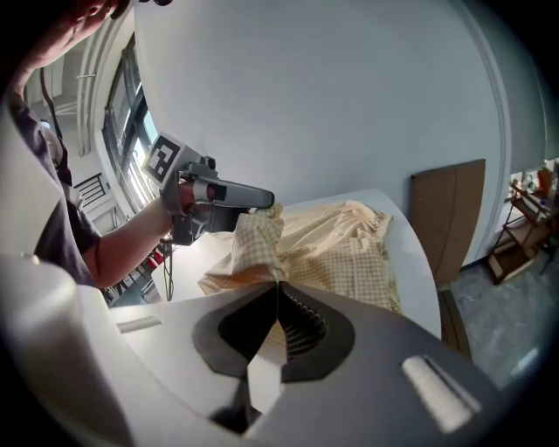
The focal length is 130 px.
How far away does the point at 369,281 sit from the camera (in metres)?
0.149

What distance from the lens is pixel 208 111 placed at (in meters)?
0.591

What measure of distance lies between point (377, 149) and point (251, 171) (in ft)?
2.125

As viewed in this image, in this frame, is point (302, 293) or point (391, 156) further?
point (391, 156)

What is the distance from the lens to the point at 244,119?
574mm

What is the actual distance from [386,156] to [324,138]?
301 millimetres

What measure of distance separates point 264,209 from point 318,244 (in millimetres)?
164

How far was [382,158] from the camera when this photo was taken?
19.03 inches

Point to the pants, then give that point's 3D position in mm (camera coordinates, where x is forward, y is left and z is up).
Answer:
(345,248), at (203, -109, -48)

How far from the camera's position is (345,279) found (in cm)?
16.5

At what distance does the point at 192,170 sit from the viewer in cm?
14.7

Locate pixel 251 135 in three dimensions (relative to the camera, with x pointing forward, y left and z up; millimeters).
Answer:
(611, 144, 434)

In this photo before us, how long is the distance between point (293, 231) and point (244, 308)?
0.967 feet

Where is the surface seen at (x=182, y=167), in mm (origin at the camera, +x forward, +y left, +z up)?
(142, 125, 68)

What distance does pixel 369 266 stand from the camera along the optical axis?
0.164 metres

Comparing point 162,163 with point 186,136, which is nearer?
point 162,163

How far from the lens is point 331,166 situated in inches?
22.83

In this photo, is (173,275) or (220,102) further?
(220,102)
